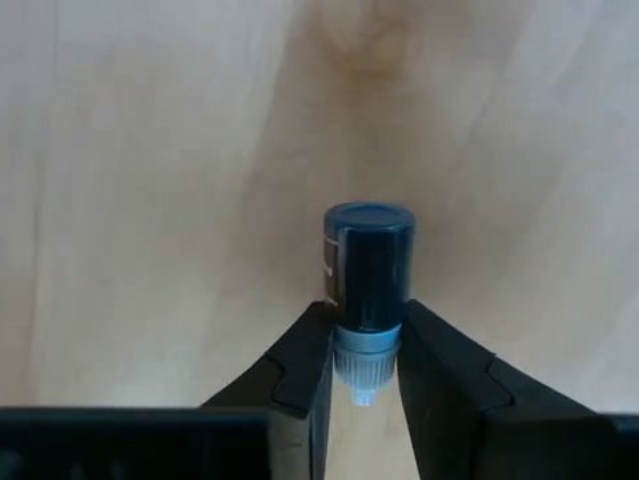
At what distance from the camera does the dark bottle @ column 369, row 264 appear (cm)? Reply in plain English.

8.4 cm from the camera.

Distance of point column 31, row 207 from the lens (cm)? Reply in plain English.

10.6 cm, roughly.

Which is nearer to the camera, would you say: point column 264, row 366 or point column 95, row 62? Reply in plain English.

That would be point column 264, row 366.

